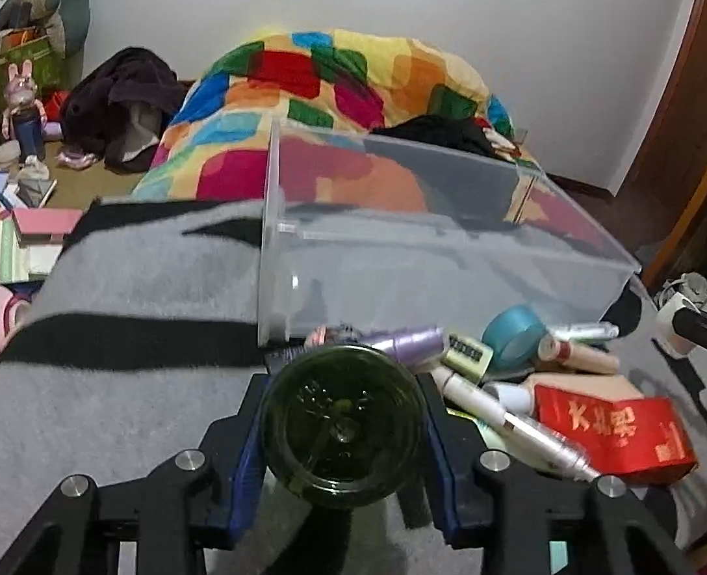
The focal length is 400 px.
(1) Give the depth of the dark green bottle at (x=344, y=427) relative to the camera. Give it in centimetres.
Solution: 10.2 centimetres.
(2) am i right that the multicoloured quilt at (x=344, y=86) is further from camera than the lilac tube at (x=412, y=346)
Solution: Yes.
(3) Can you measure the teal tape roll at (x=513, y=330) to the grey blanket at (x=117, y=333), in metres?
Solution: 0.223 metres.
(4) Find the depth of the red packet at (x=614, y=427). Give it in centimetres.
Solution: 18.6 centimetres.
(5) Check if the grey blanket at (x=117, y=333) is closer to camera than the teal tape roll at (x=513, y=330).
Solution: Yes.
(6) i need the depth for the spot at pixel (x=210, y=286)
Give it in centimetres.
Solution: 23.5 centimetres.
